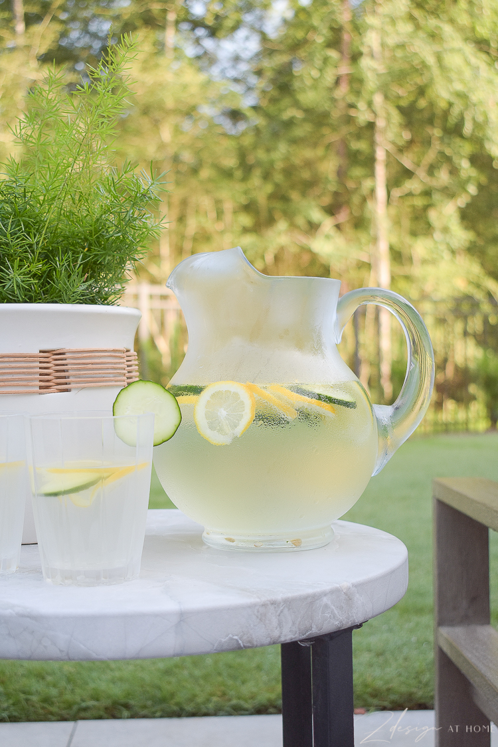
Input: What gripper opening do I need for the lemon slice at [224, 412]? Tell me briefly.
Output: 2.0 in, roughly.
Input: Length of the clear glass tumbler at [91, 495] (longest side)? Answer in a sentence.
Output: I'd guess 4.7 in.
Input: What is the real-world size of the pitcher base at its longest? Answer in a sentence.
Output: It's about 3.9 in long.
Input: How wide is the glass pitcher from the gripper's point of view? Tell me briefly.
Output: Approximately 8.4 in.
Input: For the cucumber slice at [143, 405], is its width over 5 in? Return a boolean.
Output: False
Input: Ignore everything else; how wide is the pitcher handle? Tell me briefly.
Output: Roughly 3.2 in.
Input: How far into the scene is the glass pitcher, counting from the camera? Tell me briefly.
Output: 31.2 in from the camera.
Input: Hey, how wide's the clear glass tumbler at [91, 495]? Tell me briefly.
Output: Maybe 3.2 in.
